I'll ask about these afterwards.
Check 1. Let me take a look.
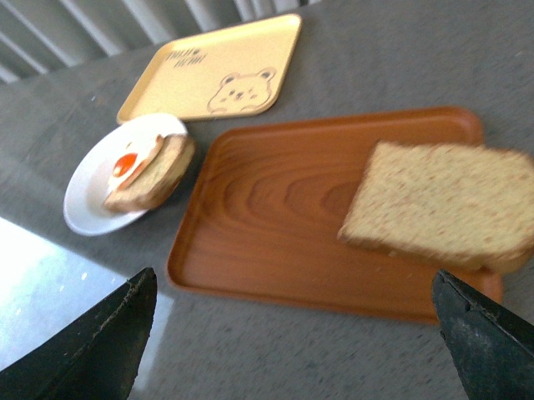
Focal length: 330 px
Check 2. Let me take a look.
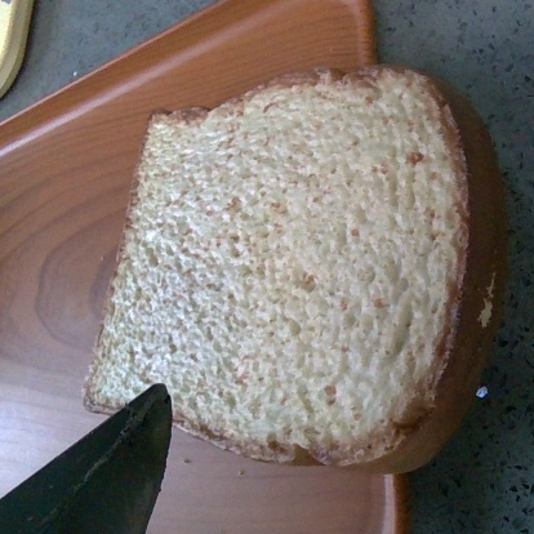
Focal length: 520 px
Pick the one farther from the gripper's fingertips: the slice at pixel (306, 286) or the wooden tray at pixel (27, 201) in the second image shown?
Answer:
the wooden tray
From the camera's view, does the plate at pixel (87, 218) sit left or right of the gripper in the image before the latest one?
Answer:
left
